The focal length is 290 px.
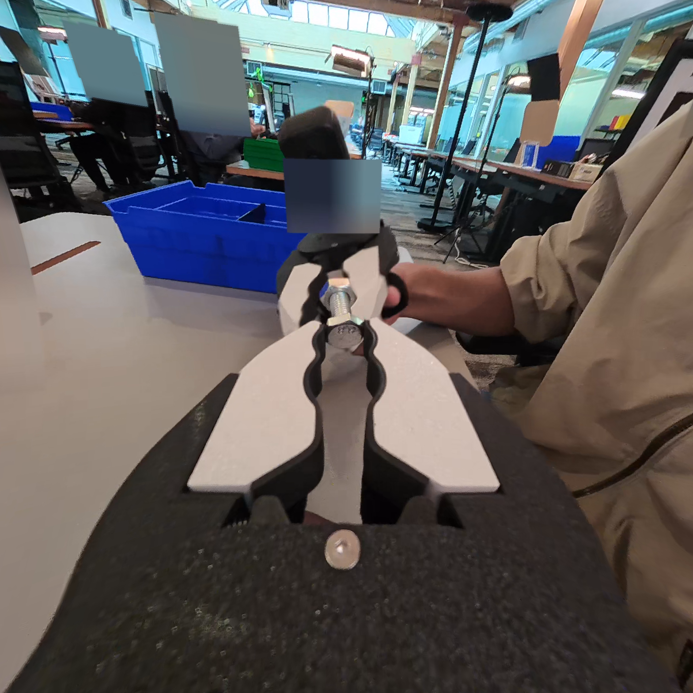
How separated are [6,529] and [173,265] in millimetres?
337

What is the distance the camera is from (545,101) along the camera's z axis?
181.6cm

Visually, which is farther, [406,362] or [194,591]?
[406,362]

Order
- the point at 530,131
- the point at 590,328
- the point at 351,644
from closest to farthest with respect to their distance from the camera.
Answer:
1. the point at 351,644
2. the point at 590,328
3. the point at 530,131

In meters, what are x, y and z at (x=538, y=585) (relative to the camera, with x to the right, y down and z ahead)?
(0.030, 0.037, 0.045)

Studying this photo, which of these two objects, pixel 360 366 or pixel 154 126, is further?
pixel 154 126

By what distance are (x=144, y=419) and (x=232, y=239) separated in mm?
245

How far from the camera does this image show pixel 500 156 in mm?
4368

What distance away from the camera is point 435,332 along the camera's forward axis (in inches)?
16.04

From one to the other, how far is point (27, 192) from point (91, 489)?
3998mm

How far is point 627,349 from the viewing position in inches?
11.06

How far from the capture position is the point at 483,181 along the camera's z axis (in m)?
2.812

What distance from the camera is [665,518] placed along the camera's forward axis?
0.239 m

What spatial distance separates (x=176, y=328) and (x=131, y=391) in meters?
0.104

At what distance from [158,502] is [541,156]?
2.832 metres

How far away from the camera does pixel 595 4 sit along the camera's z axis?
2656 millimetres

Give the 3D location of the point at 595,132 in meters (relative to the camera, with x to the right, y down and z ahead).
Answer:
(3.340, -2.861, 3.906)

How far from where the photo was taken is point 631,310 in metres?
0.281

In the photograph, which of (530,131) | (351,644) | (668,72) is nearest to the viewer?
(351,644)

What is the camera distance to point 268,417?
7.9cm

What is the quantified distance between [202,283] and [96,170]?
12.590ft

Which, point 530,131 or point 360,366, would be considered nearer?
point 360,366

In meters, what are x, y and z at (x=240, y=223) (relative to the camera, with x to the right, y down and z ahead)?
(-0.132, -0.154, 0.367)
